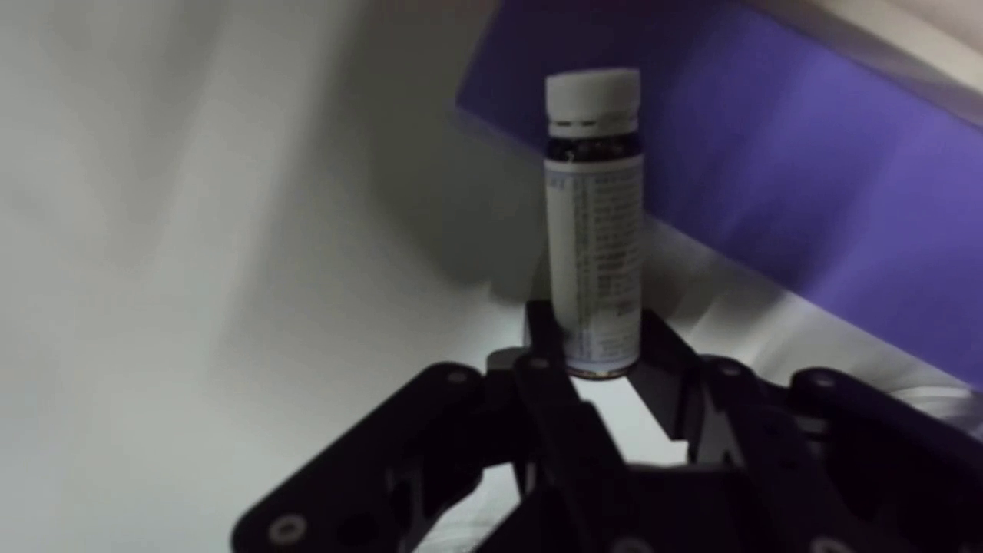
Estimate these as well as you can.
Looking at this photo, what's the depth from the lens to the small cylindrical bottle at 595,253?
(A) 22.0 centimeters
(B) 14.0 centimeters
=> B
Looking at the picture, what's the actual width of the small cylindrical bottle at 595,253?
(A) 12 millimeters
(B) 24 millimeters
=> B
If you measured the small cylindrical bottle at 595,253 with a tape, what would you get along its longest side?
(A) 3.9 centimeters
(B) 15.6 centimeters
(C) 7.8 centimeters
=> C
